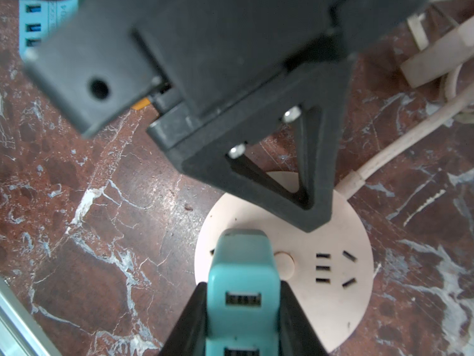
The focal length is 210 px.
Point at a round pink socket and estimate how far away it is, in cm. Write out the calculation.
Location: (331, 298)
Edge pixels: (211, 208), (371, 291)
Span in pixels = sqrt((371 - 211)**2 + (291 - 208)**2) = 180 px
Real span ~ 9.9 cm
Distance = focal length * real span / span in pixels = 210 * 9.9 / 180 = 11.6 cm
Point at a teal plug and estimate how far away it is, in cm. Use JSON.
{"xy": [241, 265], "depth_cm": 7.5}
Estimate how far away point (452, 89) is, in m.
0.132
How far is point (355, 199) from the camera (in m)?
0.144
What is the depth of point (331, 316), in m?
0.117
